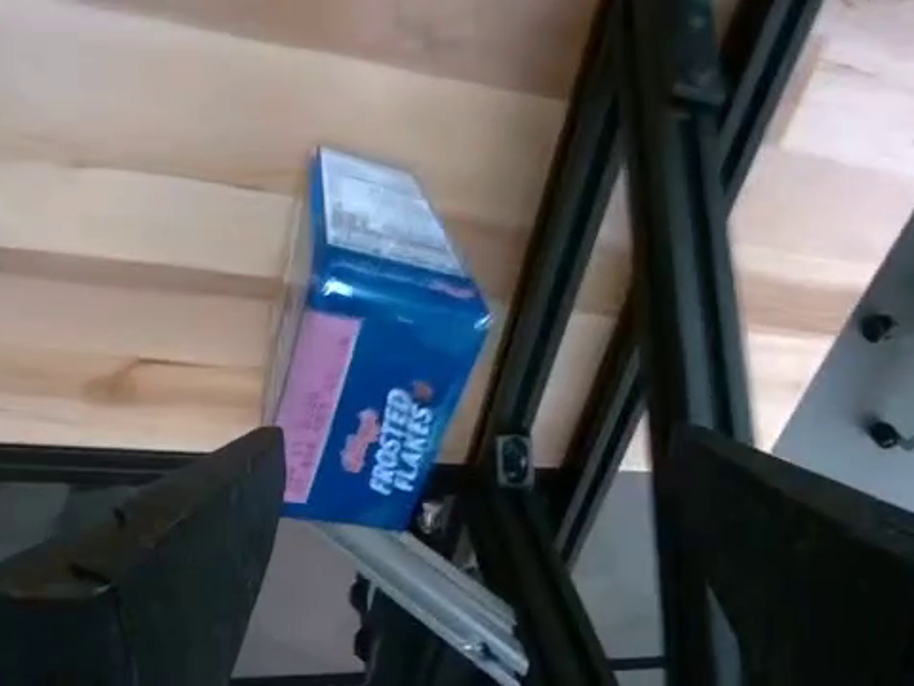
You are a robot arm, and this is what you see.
To be level with the black frame rail at (534, 340), the gripper must still advance 168 millimetres.
Aligning the TCP with the black frame rail at (534, 340) requires a shift to the right.
